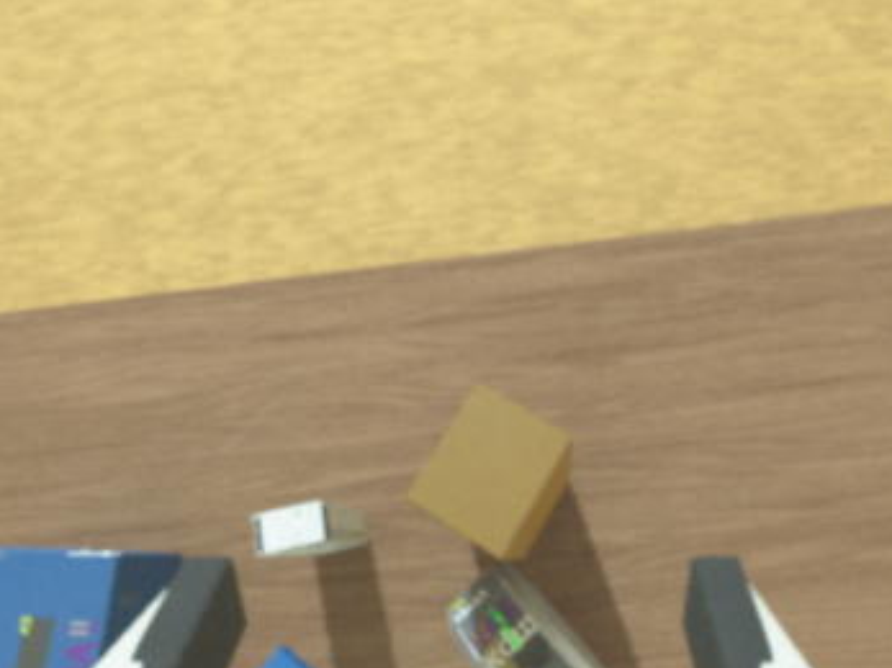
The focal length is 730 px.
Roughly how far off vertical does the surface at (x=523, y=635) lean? 74 deg
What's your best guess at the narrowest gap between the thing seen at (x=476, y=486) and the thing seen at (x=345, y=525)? 5.2 cm
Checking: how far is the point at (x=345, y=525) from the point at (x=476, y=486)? 13.5 cm
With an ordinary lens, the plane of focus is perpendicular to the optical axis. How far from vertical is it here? 71 deg
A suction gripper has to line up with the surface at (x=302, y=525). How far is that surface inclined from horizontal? 0 deg
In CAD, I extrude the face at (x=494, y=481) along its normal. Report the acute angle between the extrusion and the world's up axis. 0 deg
